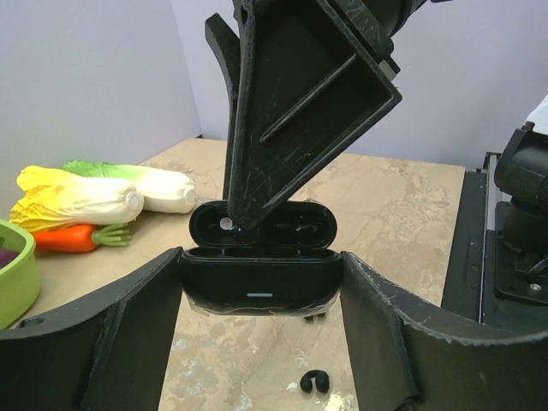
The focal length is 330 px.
(1) Could you figure out which of pixel 435,314 and pixel 217,345 is farther away?
Solution: Pixel 217,345.
(2) Kindly provide the distance between pixel 455,372 and pixel 296,92.
Solution: 4.3 in.
(3) Need depth of pixel 148,125 from the camera.
Solution: 32.2 in.
(4) What's the spatial distance between pixel 435,314 and pixel 217,345?
Solution: 12.2 in.
(5) Taking depth into account, what's the distance between pixel 148,125 and pixel 118,57?
Solution: 6.4 in.
